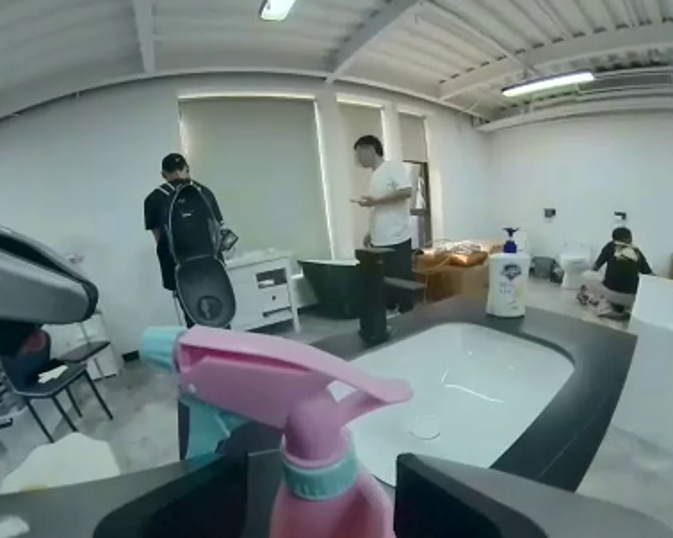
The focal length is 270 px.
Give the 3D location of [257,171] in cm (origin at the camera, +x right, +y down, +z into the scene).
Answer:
(-86.2, -110.0, 292.6)

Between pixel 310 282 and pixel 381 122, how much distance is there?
2.464 meters

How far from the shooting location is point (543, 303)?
275.4cm

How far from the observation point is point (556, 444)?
0.697ft

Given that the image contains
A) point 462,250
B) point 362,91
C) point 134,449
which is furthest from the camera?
point 362,91

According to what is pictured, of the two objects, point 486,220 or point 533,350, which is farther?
point 486,220

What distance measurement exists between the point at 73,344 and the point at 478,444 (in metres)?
2.900

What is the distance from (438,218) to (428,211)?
20.2 cm

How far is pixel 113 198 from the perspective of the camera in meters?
2.103

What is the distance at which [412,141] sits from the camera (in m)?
3.938

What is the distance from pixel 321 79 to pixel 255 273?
98.90 inches

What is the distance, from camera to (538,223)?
403.8 cm

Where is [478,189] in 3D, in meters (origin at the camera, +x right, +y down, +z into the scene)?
(2.461, -1.449, 4.496)

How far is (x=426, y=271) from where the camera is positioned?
2.809 metres

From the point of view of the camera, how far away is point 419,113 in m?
3.848

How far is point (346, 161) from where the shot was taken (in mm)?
3329

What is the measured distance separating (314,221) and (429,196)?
2022 mm

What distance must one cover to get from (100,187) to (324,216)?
245.8 centimetres

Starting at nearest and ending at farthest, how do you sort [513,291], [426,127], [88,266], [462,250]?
[513,291]
[88,266]
[462,250]
[426,127]

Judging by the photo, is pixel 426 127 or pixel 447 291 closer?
pixel 447 291

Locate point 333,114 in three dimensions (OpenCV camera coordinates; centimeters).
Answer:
(-1.7, -189.3, 318.8)

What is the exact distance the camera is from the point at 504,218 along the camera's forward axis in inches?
178.74

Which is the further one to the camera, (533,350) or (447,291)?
(447,291)
